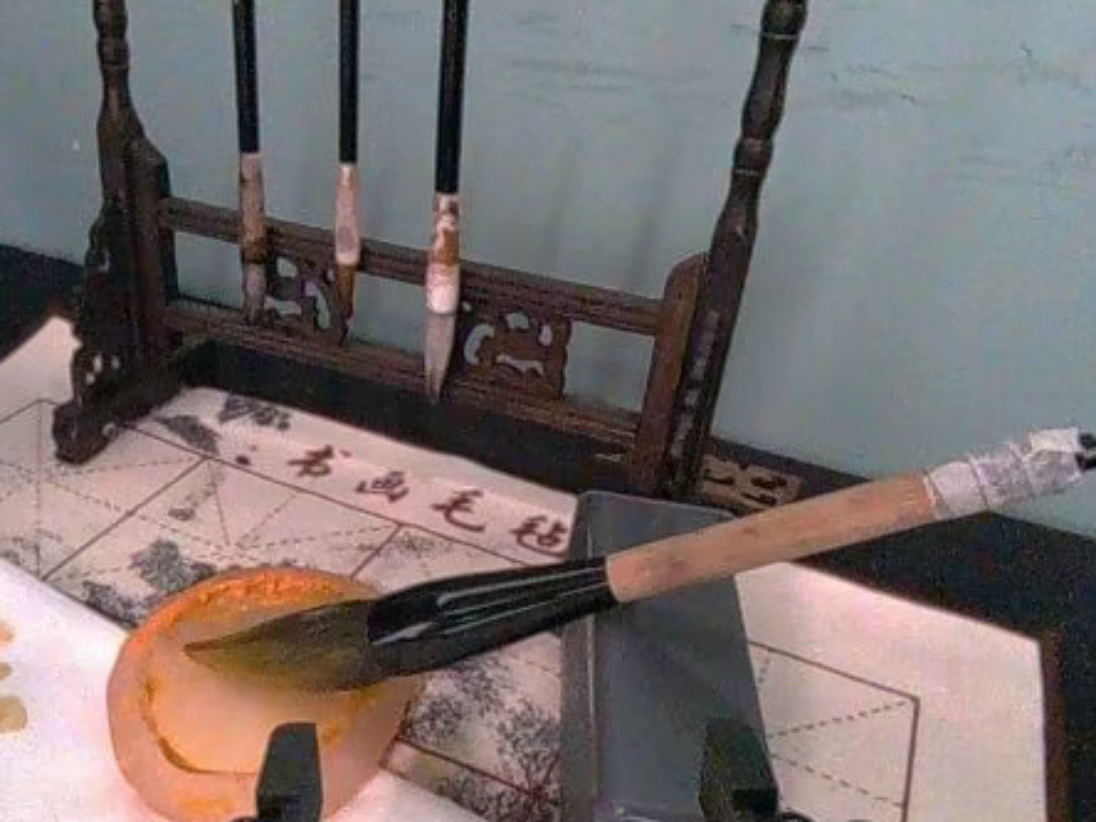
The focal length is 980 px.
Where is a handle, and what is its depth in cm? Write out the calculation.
Location: (1030, 467)
Edge pixels: (612, 583), (1089, 449)
Size in the image = √((1089 − 612)² + (583 − 449)²) = 495 px
Real size ≈ 11.4 cm
Distance from the camera = focal length × real size ÷ size in the image = 980 × 11.4 ÷ 495 = 22.6 cm
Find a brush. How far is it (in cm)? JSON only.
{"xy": [351, 643], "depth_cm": 27.9}
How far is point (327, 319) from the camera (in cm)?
41.7
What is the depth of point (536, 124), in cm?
45.7
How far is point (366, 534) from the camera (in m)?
0.40
